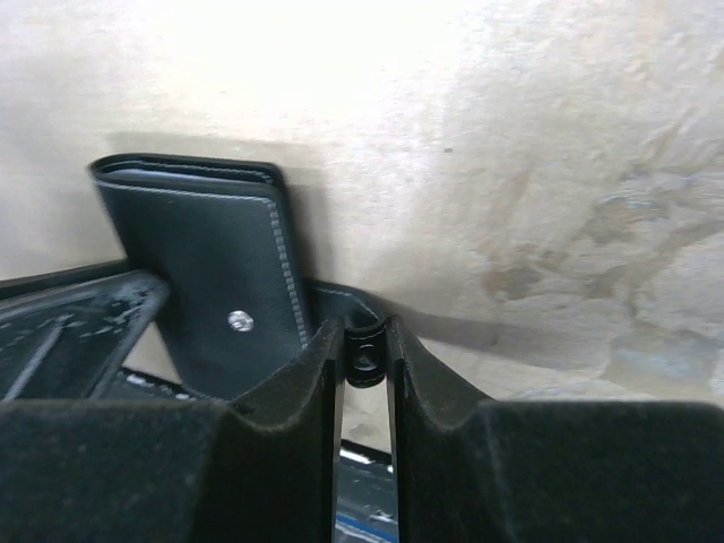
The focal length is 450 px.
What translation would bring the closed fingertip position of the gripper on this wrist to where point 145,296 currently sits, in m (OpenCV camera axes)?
(-0.080, -0.009, 0.010)

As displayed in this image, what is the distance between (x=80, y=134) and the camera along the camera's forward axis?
16.2 cm

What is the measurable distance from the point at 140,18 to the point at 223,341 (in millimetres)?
109

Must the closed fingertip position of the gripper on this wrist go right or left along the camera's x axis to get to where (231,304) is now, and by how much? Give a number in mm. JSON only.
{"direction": "left", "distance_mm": 47}

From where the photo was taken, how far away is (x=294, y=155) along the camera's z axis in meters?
0.130

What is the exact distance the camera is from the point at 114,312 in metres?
0.154

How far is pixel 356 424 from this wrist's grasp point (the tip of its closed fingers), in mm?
68

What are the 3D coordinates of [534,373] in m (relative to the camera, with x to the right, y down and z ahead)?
(0.052, 0.031, 0.140)

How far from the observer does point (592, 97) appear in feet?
0.303

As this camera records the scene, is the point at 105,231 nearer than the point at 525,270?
No

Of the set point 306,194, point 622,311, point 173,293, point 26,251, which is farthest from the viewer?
point 26,251

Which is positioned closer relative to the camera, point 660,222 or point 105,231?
point 660,222

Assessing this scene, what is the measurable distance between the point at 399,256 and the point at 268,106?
5.7cm

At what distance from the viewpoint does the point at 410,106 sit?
10.9 cm

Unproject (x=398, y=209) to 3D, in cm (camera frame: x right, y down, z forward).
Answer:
(0.8, -1.9, 12.7)

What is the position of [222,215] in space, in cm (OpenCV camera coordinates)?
(-4.4, -1.9, 13.3)

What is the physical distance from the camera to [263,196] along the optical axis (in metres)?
0.124

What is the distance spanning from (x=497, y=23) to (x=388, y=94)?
2.9 centimetres

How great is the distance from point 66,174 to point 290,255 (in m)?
0.116

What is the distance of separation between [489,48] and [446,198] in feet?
0.123

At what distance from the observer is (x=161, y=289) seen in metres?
0.163

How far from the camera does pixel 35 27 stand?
5.62 inches

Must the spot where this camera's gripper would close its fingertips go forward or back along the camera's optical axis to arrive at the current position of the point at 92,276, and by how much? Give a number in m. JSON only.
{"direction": "forward", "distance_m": 0.022}

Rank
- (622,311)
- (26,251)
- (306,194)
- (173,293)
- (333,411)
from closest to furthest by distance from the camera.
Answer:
(333,411) < (622,311) < (306,194) < (173,293) < (26,251)

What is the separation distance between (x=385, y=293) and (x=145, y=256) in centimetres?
8.8

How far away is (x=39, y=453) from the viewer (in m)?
0.032
